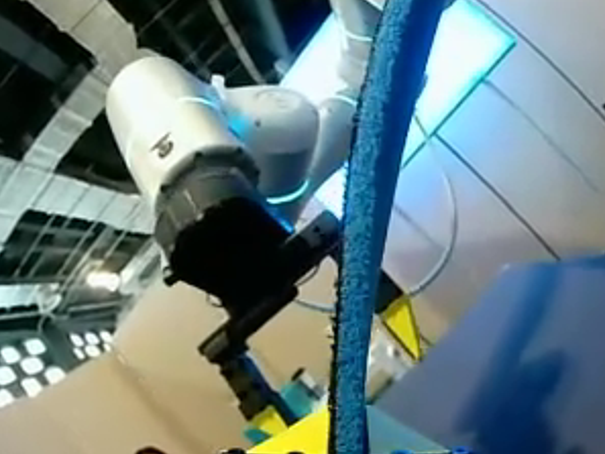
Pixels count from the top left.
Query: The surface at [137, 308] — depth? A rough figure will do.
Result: 263 cm
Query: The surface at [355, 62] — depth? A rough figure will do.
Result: 59 cm
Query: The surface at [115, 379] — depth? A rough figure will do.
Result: 257 cm
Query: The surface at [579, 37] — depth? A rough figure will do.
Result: 191 cm
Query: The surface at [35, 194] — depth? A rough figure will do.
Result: 520 cm
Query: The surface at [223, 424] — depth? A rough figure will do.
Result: 247 cm
